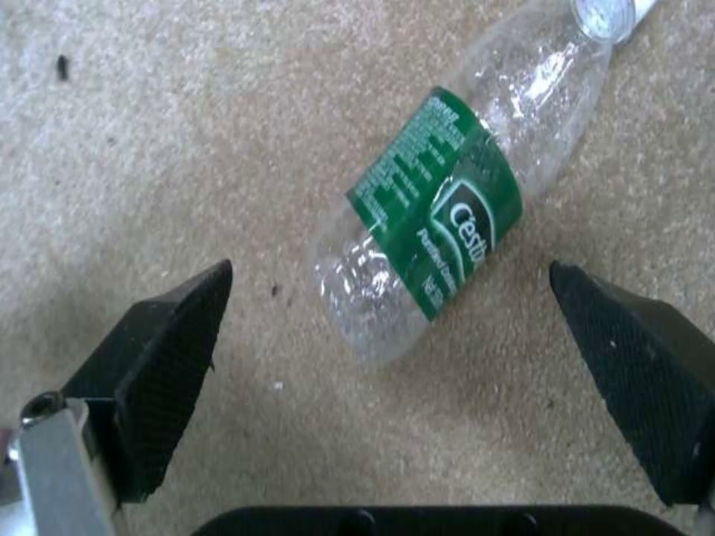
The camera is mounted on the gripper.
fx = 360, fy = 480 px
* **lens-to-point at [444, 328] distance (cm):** 20
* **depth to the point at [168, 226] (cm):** 23
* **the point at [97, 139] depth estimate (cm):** 24
